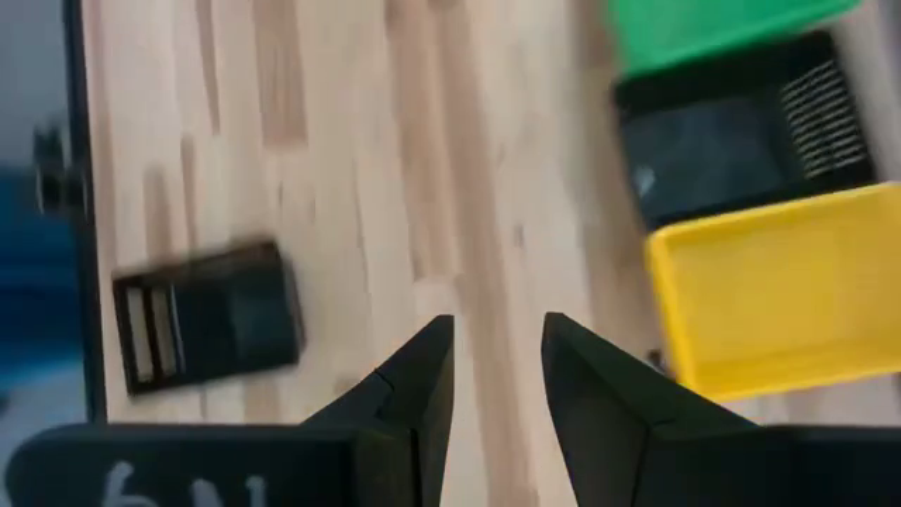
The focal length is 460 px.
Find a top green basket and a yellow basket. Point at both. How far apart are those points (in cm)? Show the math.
Top green basket: at (670, 30), depth ≈ 36.5 cm
Yellow basket: at (777, 275), depth ≈ 33.1 cm
Offset in the image plane ≈ 20.5 cm
Depth offset = 36.5 - 33.1 = 3.4 cm
Total distance = √(offset in the image plane² + depth offset²) = √(20.5² + 3.4²) = 20.8 cm
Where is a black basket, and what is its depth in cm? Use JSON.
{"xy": [742, 138], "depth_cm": 35.9}
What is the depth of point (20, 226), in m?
0.469
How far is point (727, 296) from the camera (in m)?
0.336
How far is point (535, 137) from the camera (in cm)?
42.6
